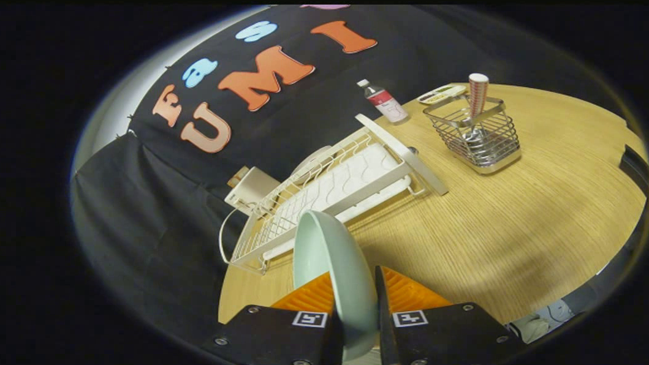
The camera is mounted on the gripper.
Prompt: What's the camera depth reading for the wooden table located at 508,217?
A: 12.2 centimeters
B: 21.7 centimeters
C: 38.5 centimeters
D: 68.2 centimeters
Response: A

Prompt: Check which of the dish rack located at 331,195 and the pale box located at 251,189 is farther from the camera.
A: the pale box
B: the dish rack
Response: A

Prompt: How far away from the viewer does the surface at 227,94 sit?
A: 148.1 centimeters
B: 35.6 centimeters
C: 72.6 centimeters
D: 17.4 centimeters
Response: C

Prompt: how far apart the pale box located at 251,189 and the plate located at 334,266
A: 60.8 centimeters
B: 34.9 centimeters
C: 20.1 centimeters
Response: A

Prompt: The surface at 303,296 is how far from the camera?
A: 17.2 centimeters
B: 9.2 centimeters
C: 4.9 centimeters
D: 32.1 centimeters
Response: B

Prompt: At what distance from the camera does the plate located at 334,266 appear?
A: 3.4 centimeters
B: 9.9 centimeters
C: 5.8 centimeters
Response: B

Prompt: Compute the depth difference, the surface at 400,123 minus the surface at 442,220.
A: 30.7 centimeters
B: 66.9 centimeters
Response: A

